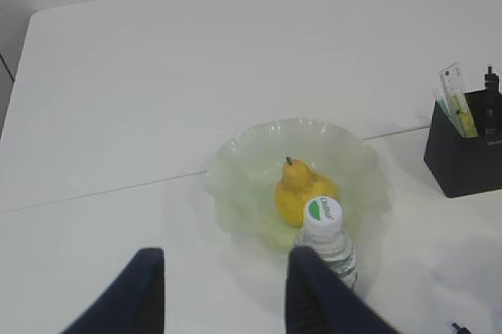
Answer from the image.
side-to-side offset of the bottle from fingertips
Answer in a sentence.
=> The horizontal offset in the image from the tool tip to the bottle is 3.3 inches right.
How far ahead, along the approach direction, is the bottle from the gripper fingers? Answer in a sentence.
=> Ignoring sideways offset, the bottle is ahead of the fingertips along the tool axis by 10.4 inches.
